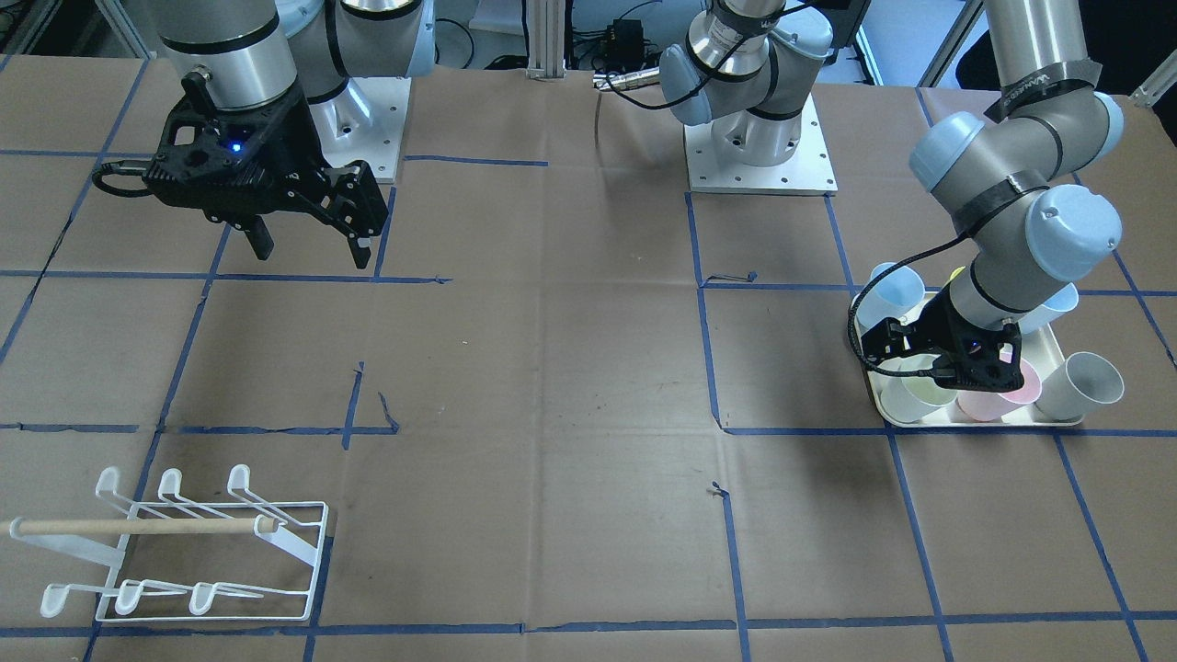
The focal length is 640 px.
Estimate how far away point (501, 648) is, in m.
0.720
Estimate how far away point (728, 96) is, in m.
0.911
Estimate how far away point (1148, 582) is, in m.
0.793
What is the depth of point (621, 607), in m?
0.749
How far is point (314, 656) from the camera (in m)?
0.709
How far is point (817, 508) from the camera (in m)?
0.824
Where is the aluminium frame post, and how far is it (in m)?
(545, 17), 1.085 m
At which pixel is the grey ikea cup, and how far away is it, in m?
(1077, 388), 0.855 m
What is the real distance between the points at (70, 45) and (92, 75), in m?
1.729
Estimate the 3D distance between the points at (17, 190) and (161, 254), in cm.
28.1
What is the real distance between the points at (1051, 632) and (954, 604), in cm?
11.4
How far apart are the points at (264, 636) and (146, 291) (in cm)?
53.8
